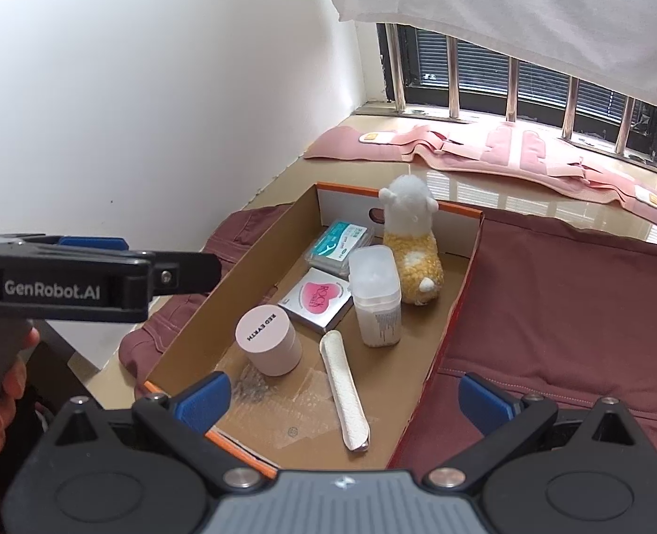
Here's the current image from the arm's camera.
**quick q: the point at x=348, y=206 farther from cam than the point at x=535, y=410?
A) No
B) Yes**
B

**quick q: the point at x=181, y=136 farther from cam than the point at x=219, y=304?
A) No
B) Yes**
B

**quick q: the point at x=496, y=82 farther from cam than the point at x=502, y=248?
A) No
B) Yes**
B

**What's the z-distance of the point at x=541, y=353 from the camera?
A) 30 centimetres
B) 17 centimetres**
A

